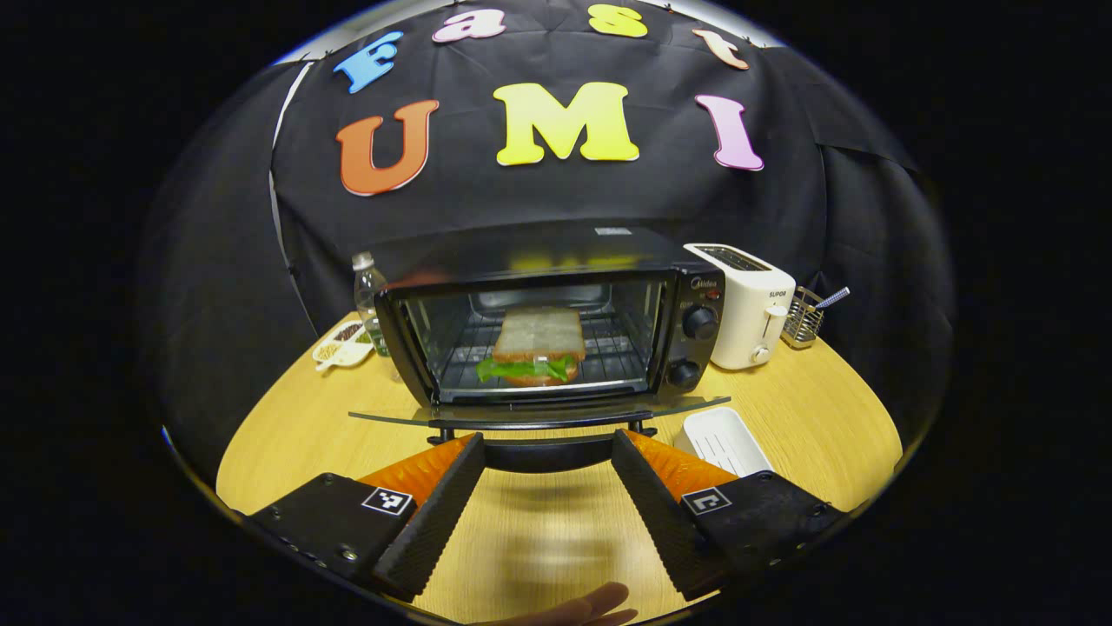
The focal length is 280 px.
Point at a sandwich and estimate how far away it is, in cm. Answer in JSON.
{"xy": [539, 355], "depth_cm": 28.5}
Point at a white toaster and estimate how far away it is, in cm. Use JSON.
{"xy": [758, 289], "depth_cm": 26.4}
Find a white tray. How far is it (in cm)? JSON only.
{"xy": [716, 437], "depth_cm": 24.0}
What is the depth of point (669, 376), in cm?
26.7
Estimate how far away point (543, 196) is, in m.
0.565
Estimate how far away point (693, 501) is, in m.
0.061
